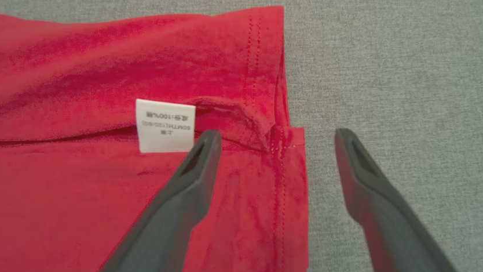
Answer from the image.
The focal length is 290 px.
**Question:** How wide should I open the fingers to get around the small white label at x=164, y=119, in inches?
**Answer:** 1.0 inches.

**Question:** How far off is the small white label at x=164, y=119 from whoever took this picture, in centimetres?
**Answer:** 12.8 centimetres.

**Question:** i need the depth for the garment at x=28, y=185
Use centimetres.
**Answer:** 13.9 centimetres.

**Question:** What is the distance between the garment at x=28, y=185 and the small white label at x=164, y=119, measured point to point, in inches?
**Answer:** 3.2 inches.

